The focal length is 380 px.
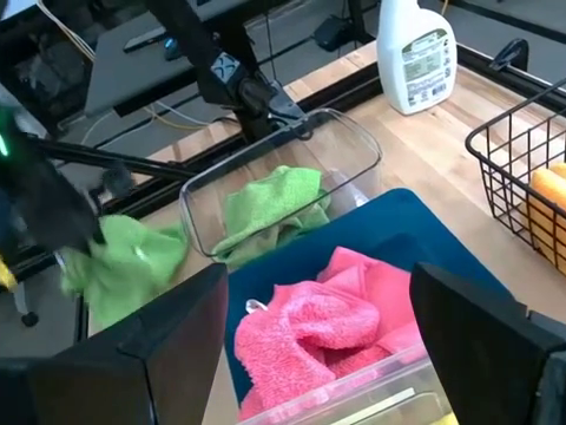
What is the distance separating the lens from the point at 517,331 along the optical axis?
6.5 centimetres

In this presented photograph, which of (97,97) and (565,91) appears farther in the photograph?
(97,97)

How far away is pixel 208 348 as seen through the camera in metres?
0.085

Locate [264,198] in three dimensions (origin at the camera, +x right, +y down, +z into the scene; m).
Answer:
(-0.020, -0.015, 0.436)

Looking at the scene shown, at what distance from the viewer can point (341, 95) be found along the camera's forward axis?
712 millimetres

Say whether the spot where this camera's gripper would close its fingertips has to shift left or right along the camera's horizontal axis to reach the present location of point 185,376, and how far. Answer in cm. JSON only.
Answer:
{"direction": "left", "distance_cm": 3.1}

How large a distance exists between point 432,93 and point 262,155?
0.959ft

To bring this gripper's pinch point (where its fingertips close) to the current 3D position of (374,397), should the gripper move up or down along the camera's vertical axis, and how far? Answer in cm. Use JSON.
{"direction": "down", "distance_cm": 10.1}

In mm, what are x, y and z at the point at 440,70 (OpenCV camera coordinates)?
(239, -216, 576)

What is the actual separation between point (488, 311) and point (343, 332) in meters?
0.275

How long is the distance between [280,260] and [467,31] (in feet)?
8.400

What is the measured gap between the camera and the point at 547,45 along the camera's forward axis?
6.663 feet

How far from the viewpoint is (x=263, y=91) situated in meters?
0.619

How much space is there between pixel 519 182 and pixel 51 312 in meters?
2.159

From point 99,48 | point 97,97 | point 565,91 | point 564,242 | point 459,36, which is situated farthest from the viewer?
point 459,36

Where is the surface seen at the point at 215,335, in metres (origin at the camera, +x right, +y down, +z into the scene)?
(-0.016, 0.029, 0.091)

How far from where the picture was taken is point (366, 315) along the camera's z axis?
0.349 metres

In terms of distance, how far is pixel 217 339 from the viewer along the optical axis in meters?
0.092

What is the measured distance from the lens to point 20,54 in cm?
303.5

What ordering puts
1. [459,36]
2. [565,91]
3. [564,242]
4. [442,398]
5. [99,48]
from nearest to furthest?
[442,398] → [564,242] → [565,91] → [99,48] → [459,36]

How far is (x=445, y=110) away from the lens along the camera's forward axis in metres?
0.605

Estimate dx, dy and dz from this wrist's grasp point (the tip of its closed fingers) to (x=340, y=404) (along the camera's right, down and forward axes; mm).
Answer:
(25, 104, 135)

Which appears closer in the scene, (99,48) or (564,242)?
(564,242)

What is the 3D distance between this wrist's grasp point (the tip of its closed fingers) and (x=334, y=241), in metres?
0.349

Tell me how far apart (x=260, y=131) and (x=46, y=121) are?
344.9 centimetres

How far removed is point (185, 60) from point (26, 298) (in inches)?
66.94

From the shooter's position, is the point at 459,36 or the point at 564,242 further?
the point at 459,36
